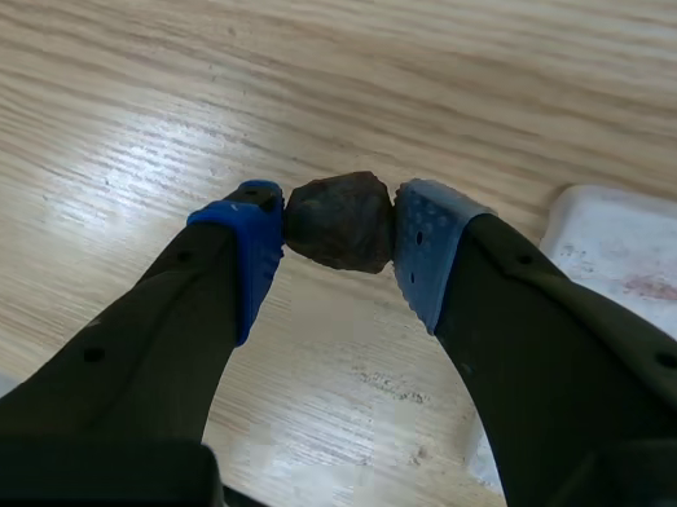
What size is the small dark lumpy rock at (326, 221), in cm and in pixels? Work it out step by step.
Actual size ≈ 2.9 cm
Edge pixels: (285, 221), (392, 221)
Size in the image = 392 − 285 = 107 px
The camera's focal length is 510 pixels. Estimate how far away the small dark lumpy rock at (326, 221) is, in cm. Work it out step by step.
Distance from the camera = focal length × actual size / size in the image = 510 × 2.9 / 107 = 13.8 cm
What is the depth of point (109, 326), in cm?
8.1
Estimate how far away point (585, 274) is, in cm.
11.9
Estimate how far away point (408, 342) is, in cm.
16.1
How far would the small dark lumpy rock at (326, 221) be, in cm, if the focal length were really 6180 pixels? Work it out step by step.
Distance from the camera = focal length × actual size / size in the image = 6180 × 2.9 / 107 = 167.5 cm
